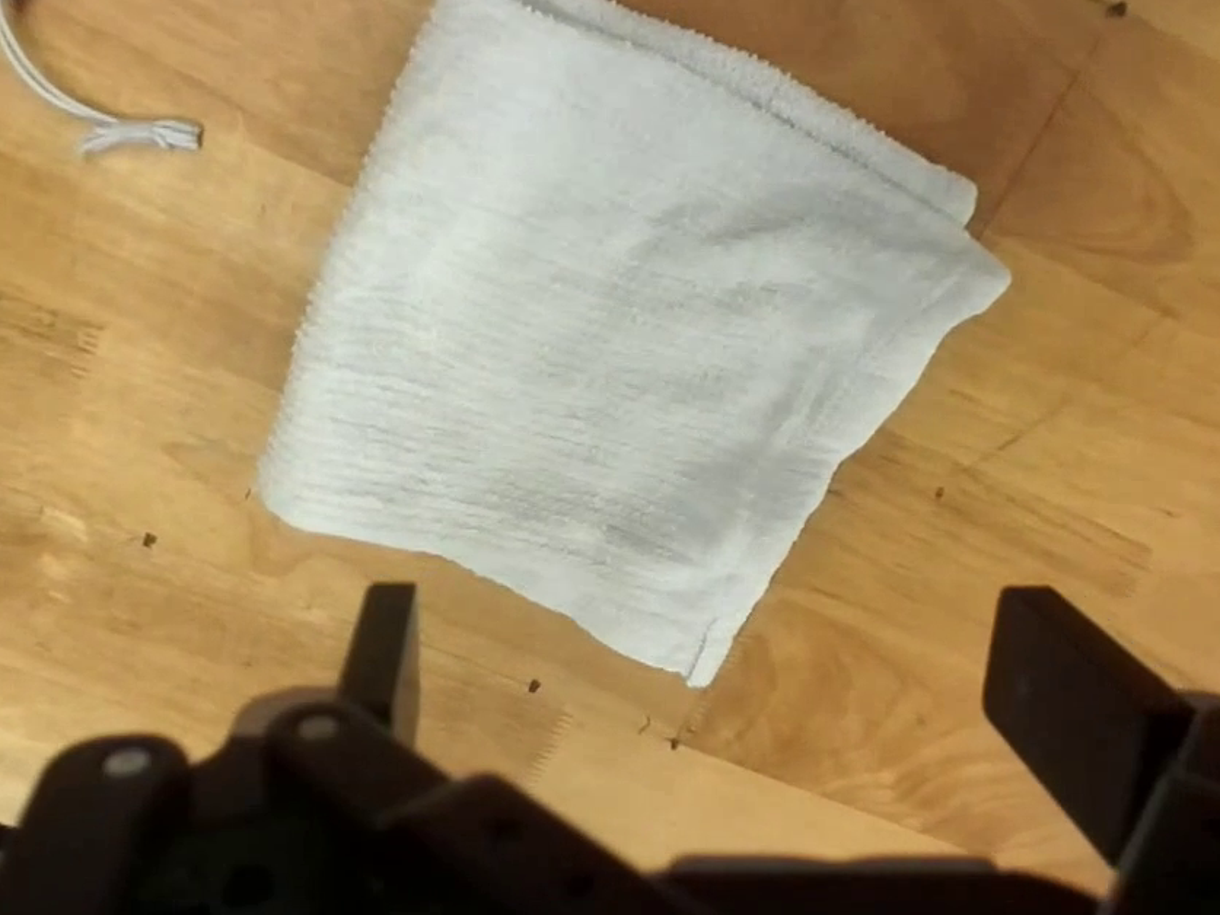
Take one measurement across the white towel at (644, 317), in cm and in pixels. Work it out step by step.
Actual span ≈ 20.3 cm
Endpoints: (525, 596), (755, 59)
Span in the image = √((755 − 525)² + (596 − 59)²) = 584 px
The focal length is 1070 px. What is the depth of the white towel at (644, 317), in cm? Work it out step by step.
Distance = focal length × actual span ÷ span in the image = 1070 × 20.3 ÷ 584 = 37.2 cm
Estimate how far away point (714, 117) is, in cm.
34.3
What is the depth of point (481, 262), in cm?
35.6
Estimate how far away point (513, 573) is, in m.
0.402
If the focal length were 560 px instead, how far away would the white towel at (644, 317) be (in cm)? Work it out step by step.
Distance = focal length × actual span ÷ span in the image = 560 × 20.3 ÷ 584 = 19.5 cm
